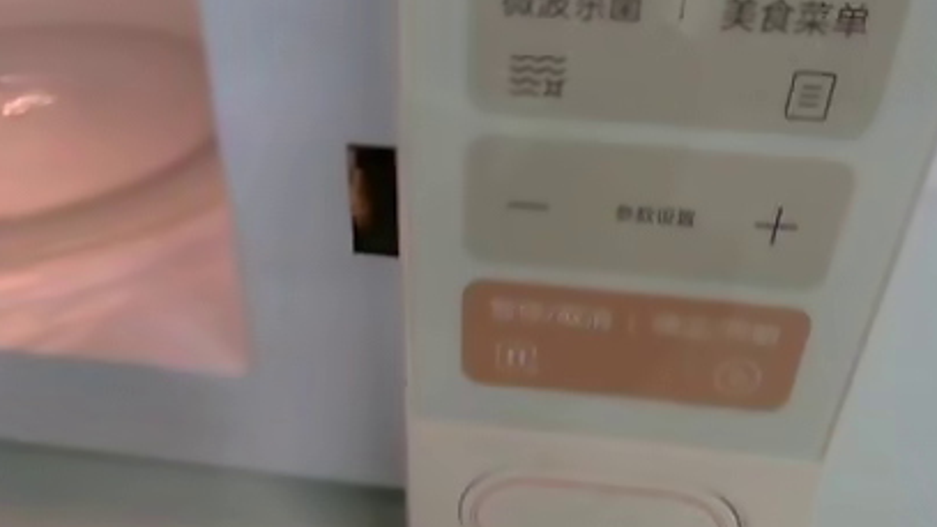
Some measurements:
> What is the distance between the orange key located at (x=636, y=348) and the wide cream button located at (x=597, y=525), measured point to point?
About 0.046 m.
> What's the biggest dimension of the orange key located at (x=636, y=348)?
About 0.058 m.
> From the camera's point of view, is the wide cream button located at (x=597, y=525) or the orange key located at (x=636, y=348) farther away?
The wide cream button.
